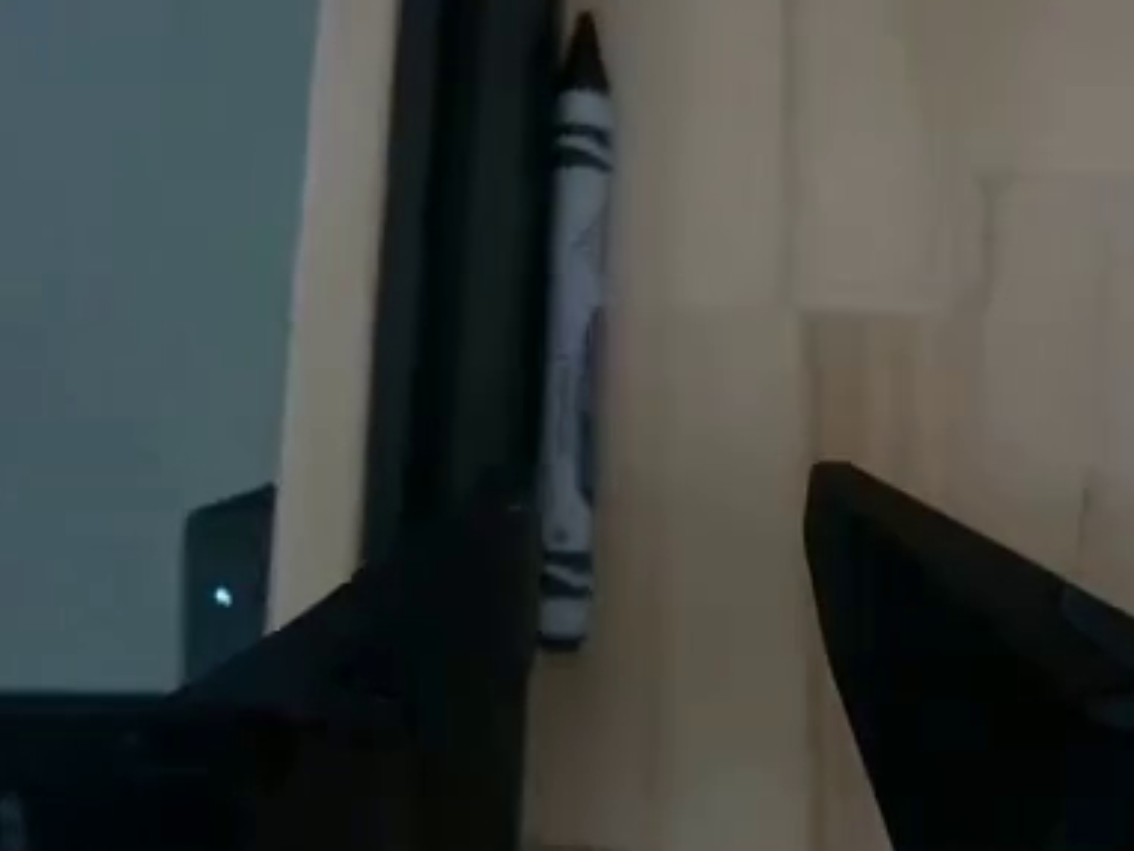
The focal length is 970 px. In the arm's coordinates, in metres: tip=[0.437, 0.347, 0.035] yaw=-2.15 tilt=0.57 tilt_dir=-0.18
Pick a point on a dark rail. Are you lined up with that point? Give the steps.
Dark rail: pixel (456, 215)
Going straight down, the gripper lands at: (711, 509)
Error right in the picture ≈ -0.029 m
Error up in the picture ≈ 0.036 m
Picture right, in the arm's axes = (cos(yaw), sin(yaw)) = (cos(-2.15), sin(-2.15)) = (-0.547, -0.837)
Picture up, in the arm's axes = (-sin(yaw), cos(yaw)) = (0.837, -0.547)
Move = error right · picture right + error up · picture up = -0.029 · (-0.547, -0.837) + 0.036 · (0.837, -0.547) = (0.046, 0.005) m
Target = tip + move = (0.437, 0.347) + (0.046, 0.005) = (0.483, 0.352) m
Distance to move = √(0.046² + 0.005²) = 0.046 m
Lined up (within 0.02 m)? 0.046 ≥ 0.02, so no
